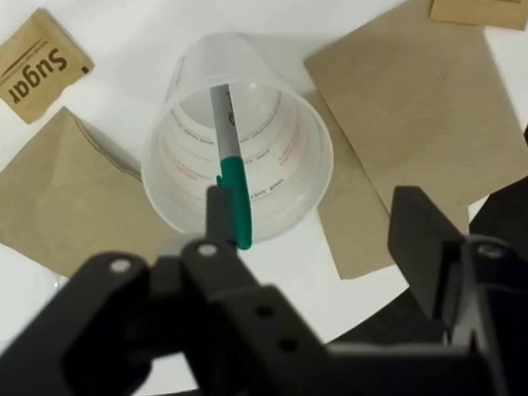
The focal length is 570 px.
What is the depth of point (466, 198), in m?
0.418
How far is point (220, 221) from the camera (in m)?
0.141
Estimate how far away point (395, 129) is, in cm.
38.8
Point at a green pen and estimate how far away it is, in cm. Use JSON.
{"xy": [233, 171], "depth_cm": 30.5}
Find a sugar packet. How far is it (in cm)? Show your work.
Location: (35, 64)
Endpoints: (7, 39), (60, 94)
Apparent size = √((60 - 7)² + (94 - 39)²) = 76 px
Physical size ≈ 4.6 cm
Depth = focal length · physical size / apparent size = 570 · 4.6 / 76 = 34.5 cm
